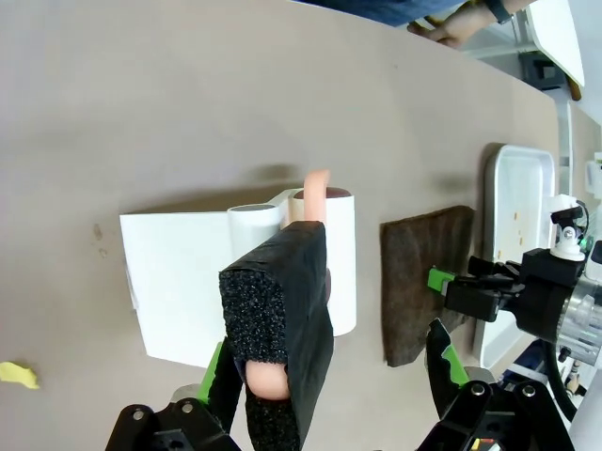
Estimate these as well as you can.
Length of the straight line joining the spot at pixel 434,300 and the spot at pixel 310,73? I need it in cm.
Estimated: 29.1 cm.
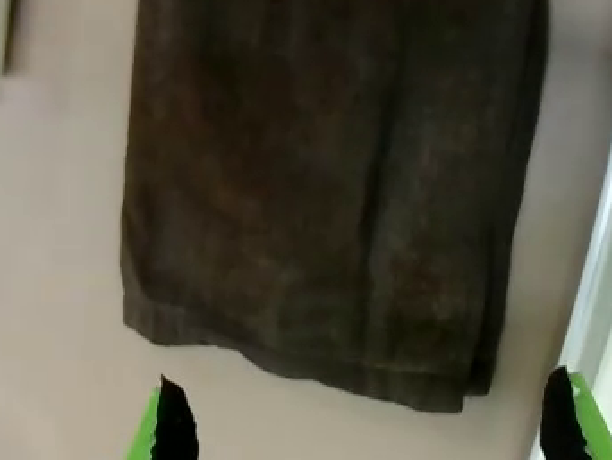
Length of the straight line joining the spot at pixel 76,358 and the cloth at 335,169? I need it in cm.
Estimated: 18.1 cm.
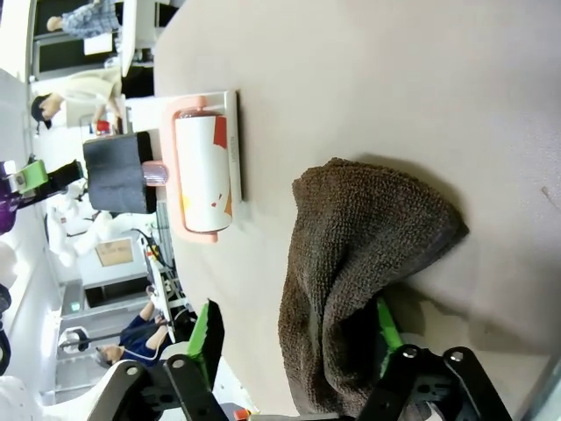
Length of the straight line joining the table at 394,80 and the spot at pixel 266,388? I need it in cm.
Estimated: 37.1 cm.
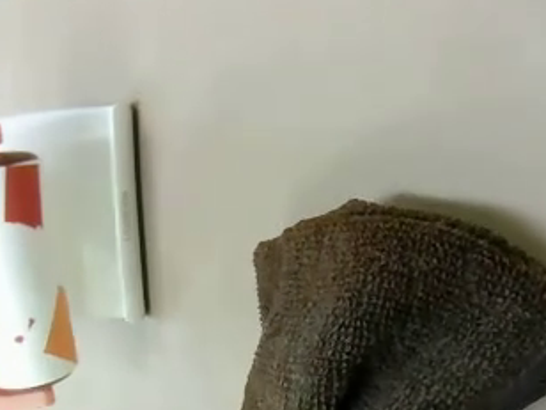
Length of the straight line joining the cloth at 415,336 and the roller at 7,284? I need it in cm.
Estimated: 21.3 cm.
